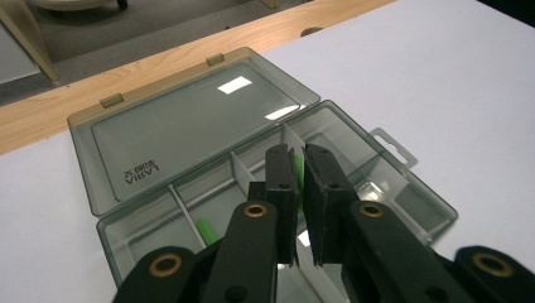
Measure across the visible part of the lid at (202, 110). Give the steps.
Physical span: about 20.0 cm
Opposite edges: (81, 167), (283, 73)
Span in the image = sqrt((283 - 81)^2 + (167 - 73)^2) = 223 px
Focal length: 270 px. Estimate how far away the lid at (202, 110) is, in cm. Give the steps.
Distance = focal length * physical span / span in the image = 270 * 20.0 / 223 = 24.2 cm
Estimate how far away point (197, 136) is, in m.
0.250
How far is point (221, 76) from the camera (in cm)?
29.8
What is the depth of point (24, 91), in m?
1.160
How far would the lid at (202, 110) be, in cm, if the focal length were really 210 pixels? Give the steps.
Distance = focal length * physical span / span in the image = 210 * 20.0 / 223 = 18.8 cm
